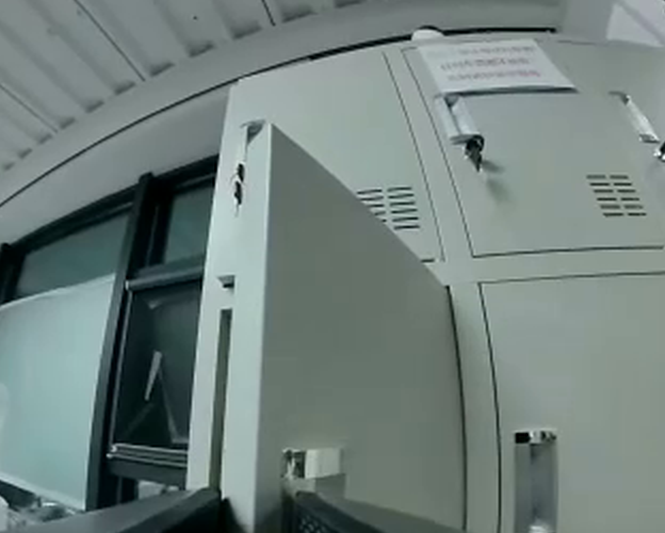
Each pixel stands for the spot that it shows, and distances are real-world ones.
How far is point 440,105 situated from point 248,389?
1.593 feet

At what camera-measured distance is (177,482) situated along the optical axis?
86.7cm

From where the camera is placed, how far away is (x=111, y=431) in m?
0.993

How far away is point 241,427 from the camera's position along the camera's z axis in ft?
0.312

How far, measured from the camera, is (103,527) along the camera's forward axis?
48 mm

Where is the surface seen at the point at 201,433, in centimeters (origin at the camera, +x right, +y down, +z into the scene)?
(-14.2, 18.2, 30.1)

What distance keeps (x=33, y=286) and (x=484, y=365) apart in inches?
105.81

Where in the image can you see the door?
[348,363]

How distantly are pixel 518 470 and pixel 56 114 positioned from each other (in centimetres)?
241.8

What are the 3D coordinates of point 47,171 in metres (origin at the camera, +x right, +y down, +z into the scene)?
(-1.661, -0.687, 1.527)

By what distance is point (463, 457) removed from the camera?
0.258 metres

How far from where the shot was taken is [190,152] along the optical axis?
1601 mm

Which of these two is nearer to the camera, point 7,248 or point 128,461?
point 128,461

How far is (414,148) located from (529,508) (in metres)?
0.417

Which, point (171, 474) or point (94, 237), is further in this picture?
point (94, 237)

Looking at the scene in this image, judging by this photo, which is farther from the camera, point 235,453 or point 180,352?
point 180,352

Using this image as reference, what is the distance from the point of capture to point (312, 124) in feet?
1.570

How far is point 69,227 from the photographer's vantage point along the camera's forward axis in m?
1.819
